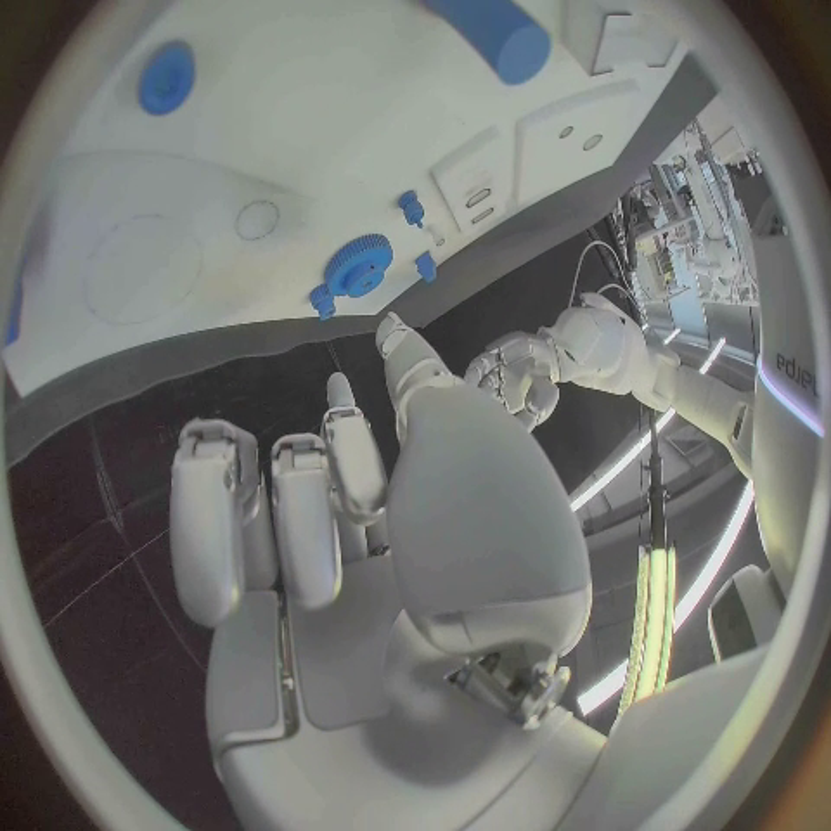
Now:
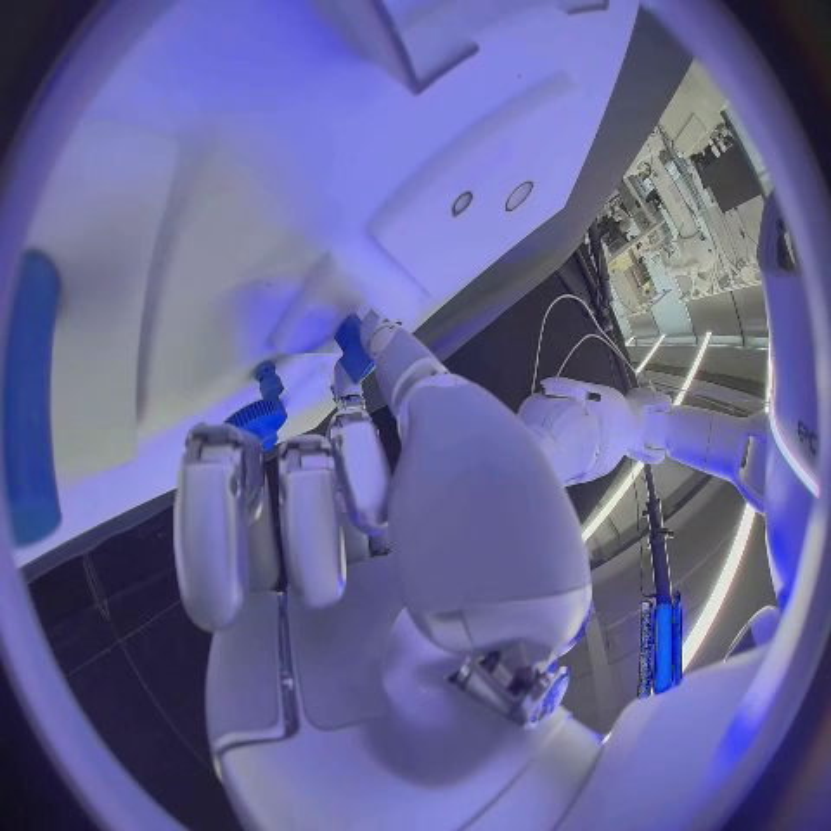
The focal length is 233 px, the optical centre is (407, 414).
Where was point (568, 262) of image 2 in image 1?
[599, 224]
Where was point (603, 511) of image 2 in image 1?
[597, 483]
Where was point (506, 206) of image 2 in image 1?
[582, 148]
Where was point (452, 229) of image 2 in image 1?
[552, 149]
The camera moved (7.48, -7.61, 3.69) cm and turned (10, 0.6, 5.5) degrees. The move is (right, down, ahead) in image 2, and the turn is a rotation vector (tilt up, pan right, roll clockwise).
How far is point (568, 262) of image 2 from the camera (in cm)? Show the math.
Same point in image 1: (599, 224)
Lens distortion: too large to triangulate
Depth: about 54.2 cm
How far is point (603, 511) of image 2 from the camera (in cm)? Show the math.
Same point in image 1: (597, 483)
Lens distortion: too large to triangulate
Depth: about 180.2 cm
